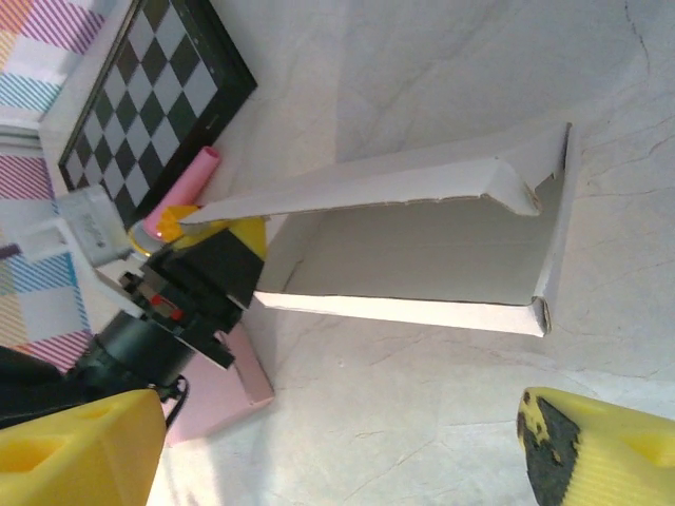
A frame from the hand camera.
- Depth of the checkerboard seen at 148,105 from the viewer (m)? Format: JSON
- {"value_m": 0.473}
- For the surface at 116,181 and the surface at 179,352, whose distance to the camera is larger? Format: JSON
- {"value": "surface at 116,181"}
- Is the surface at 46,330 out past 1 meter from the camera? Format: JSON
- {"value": false}
